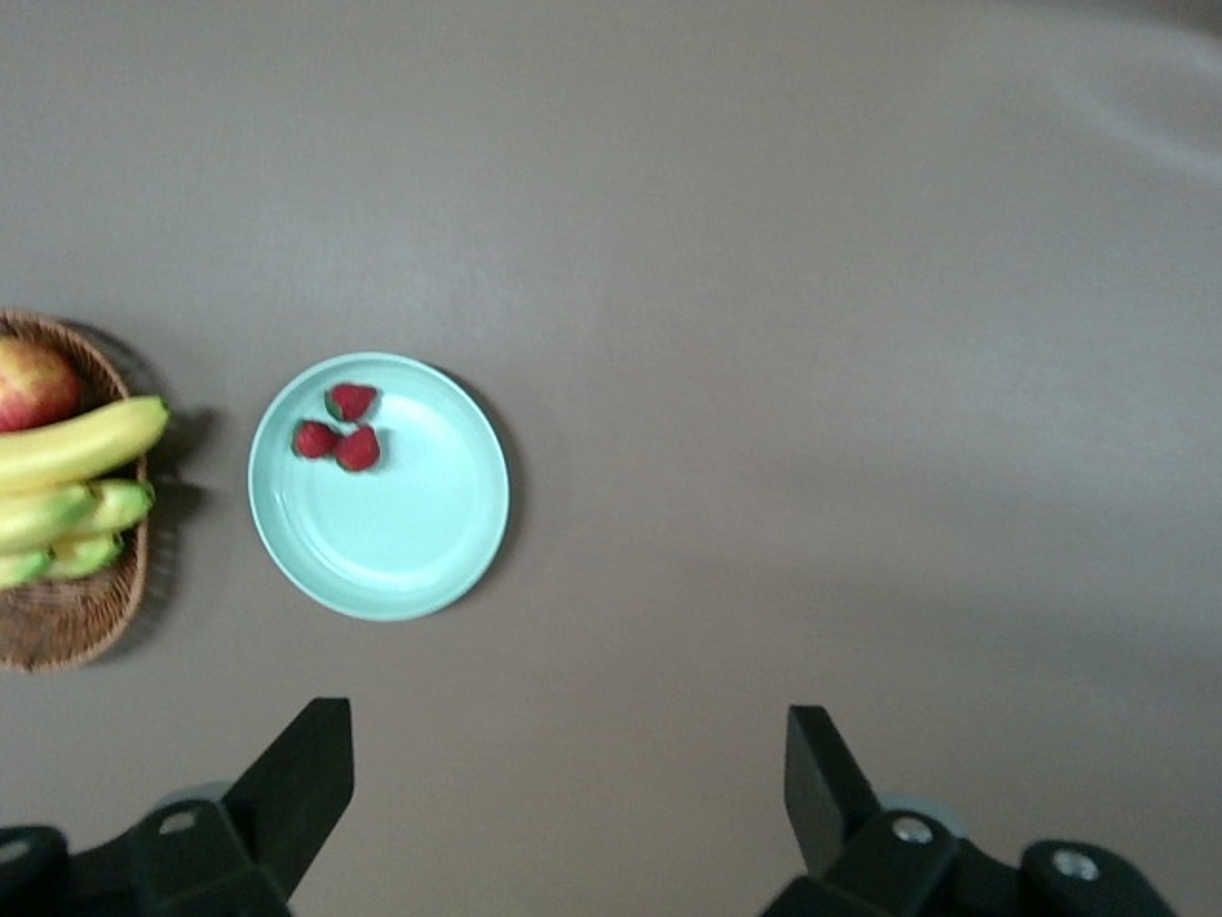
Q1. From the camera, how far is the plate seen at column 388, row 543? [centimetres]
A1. Approx. 56.9cm.

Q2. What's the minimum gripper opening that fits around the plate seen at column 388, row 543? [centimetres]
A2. Approx. 19.7cm.

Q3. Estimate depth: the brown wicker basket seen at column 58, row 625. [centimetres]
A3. Approx. 59.0cm.

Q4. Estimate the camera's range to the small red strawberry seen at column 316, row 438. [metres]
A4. Approx. 0.540m.

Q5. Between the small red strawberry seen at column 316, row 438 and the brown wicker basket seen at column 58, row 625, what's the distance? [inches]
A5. Approx. 11.0in.

